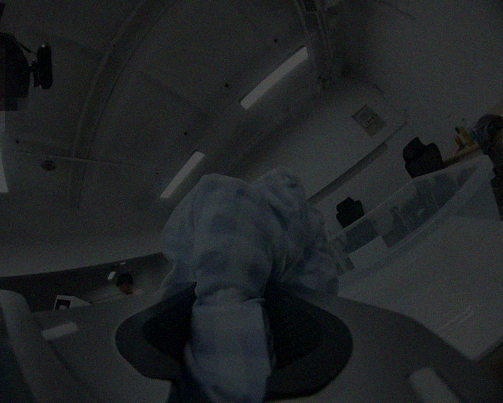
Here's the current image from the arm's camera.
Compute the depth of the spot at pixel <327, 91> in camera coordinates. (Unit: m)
Roughly 2.76 metres
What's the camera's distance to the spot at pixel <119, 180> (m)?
Roughly 2.33 metres
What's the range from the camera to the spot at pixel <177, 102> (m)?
Roughly 1.92 metres
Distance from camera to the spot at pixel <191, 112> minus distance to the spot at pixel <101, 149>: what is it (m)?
Roughly 0.65 metres
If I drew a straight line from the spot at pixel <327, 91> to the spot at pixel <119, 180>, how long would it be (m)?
Roughly 4.60 metres
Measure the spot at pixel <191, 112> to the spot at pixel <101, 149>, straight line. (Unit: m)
Roughly 1.53 metres
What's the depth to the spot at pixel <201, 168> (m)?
Roughly 3.33 metres
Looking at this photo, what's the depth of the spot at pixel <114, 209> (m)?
Roughly 2.66 metres
